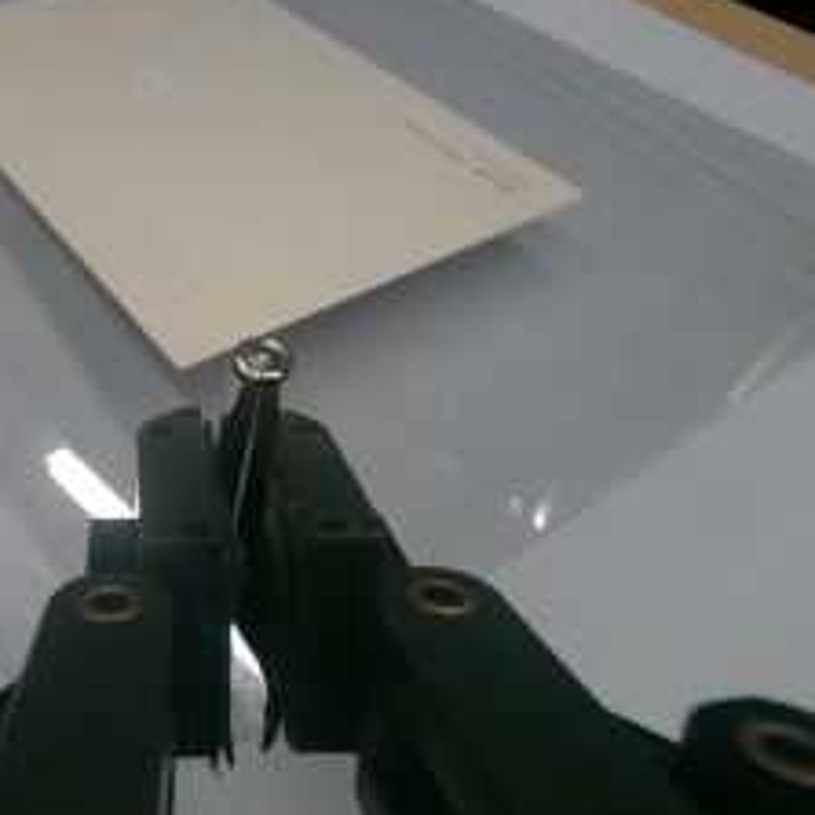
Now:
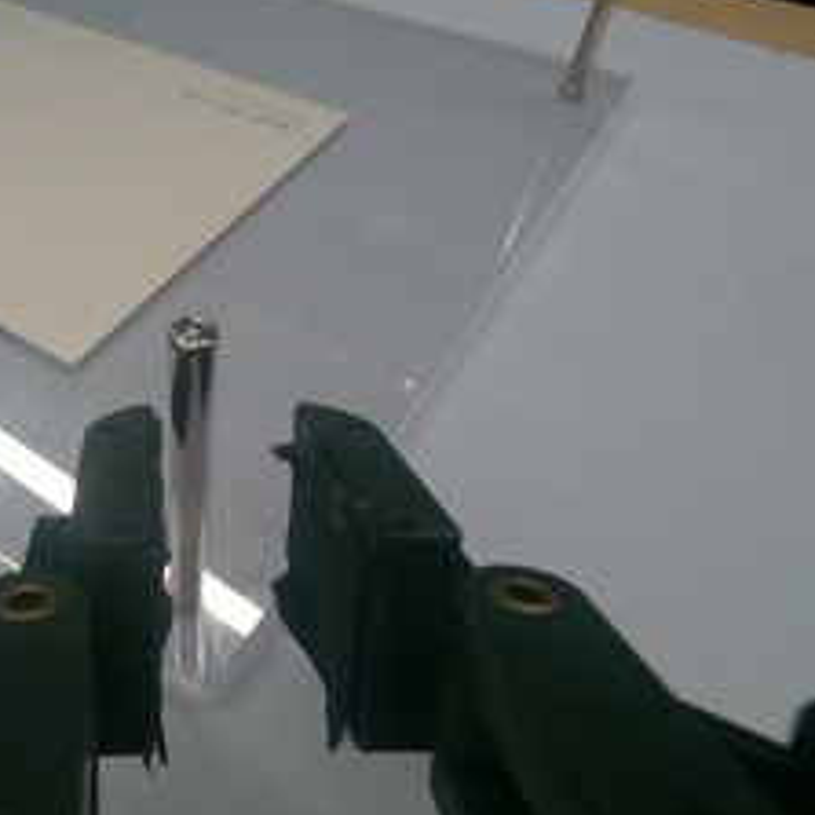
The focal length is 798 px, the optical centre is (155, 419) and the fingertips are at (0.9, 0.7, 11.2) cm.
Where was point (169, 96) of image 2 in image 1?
[391, 125]
